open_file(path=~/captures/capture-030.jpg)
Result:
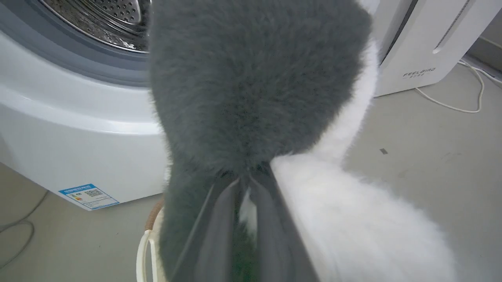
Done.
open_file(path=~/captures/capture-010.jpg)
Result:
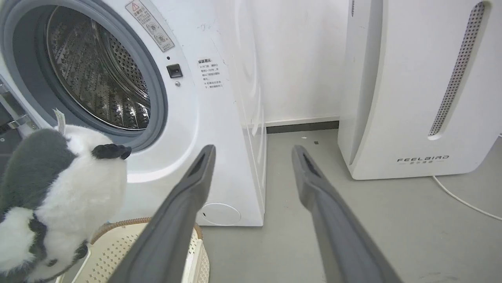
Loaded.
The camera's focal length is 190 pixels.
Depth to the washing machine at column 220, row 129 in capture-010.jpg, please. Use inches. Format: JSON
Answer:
{"estimate_in": 14.8}
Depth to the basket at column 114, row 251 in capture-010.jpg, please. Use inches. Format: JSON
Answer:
{"estimate_in": 20.1}
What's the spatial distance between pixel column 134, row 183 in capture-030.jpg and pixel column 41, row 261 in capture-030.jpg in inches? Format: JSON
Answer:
{"estimate_in": 12.1}
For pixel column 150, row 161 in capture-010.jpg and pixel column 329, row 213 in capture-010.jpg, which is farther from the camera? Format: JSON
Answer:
{"estimate": "pixel column 150, row 161 in capture-010.jpg"}
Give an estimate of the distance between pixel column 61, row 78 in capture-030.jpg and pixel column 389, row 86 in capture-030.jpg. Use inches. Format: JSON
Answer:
{"estimate_in": 35.6}
